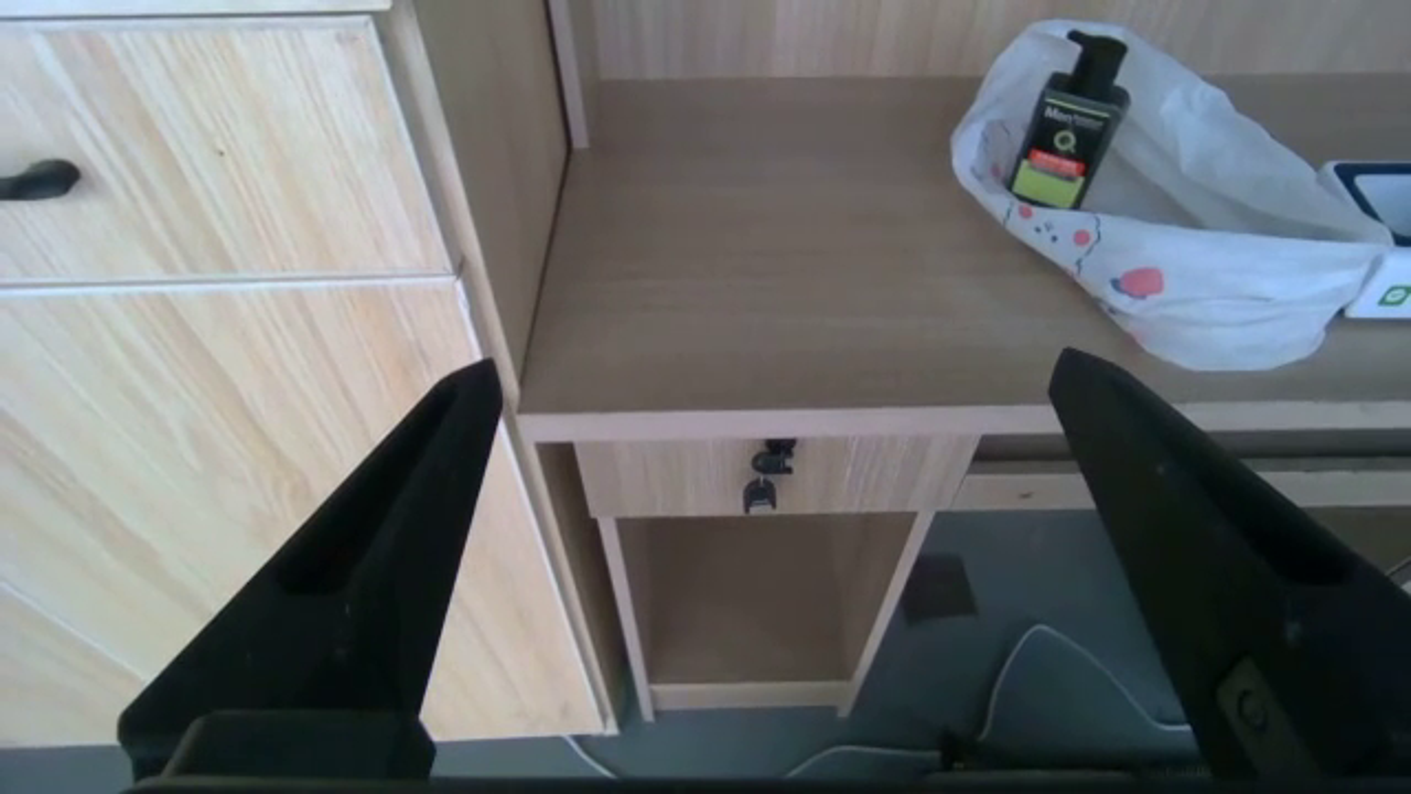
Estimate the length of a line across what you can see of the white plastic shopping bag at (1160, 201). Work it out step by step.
True span ~ 32.9 cm
Opposite edges: (995, 64), (1321, 334)
Span in pixels = sqrt((1321 - 995)**2 + (334 - 64)**2) = 423 px
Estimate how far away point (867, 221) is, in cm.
60.7
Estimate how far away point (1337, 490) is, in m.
0.58
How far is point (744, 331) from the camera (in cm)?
52.4
